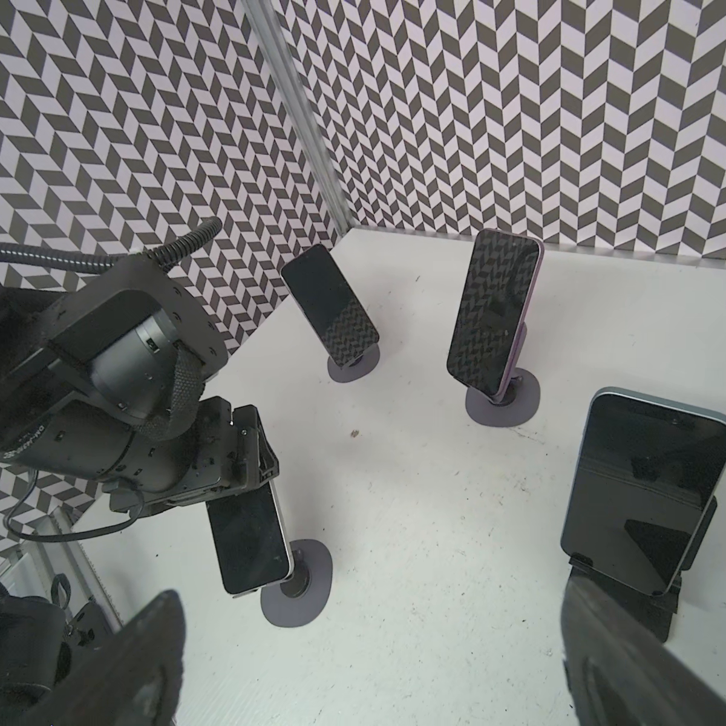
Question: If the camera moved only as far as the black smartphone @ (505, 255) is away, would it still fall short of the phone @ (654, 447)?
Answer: No

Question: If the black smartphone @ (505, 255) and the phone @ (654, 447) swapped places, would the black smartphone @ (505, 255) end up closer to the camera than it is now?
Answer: Yes

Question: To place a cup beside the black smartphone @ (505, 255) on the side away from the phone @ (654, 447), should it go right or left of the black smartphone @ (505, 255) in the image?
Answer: Left

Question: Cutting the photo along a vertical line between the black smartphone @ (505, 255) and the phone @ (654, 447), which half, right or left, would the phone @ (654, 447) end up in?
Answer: Right

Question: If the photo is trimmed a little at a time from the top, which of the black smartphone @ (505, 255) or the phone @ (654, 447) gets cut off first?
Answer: The black smartphone

